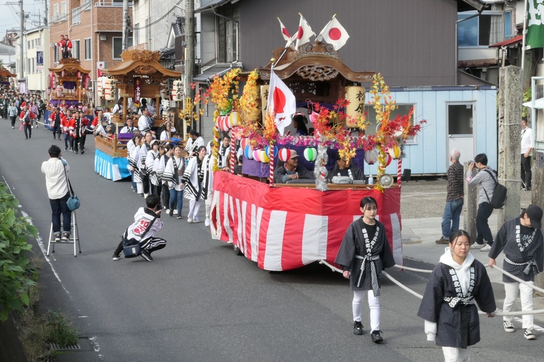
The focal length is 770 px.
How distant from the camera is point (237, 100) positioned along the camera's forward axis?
13.4 metres

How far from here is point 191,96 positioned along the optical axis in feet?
82.5

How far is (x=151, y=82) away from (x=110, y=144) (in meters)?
3.99

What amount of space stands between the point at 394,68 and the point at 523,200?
30.4 ft

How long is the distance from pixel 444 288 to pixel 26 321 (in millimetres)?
5093

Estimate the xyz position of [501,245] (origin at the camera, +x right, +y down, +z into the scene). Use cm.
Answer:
(277, 78, 939)

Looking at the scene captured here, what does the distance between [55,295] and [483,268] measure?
6.48 metres

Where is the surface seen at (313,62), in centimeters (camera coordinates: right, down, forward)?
(68, -197, 1284)

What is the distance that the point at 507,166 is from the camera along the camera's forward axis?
12510 mm

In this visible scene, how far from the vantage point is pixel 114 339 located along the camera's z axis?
8955 millimetres

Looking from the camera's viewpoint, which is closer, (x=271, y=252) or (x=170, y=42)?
(x=271, y=252)

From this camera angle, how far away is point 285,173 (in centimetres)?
1236

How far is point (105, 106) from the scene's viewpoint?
144 ft

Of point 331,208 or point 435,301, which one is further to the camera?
point 331,208

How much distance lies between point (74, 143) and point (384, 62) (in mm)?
14464

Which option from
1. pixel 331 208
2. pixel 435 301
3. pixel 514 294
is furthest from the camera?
pixel 331 208

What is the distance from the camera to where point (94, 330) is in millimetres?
9348

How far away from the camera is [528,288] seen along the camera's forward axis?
9.17 meters

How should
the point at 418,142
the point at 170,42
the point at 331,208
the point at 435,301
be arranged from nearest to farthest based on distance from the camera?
the point at 435,301
the point at 331,208
the point at 418,142
the point at 170,42

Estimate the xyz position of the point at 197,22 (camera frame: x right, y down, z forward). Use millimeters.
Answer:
(-3119, -6626, 32156)

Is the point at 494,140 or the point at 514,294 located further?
the point at 494,140

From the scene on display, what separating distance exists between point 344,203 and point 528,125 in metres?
12.8

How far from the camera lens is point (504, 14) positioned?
29.0m
